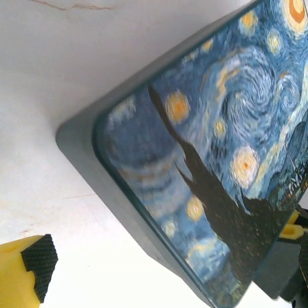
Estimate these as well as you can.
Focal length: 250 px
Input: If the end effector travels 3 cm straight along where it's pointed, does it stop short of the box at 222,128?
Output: yes
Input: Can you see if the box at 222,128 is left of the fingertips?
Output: no
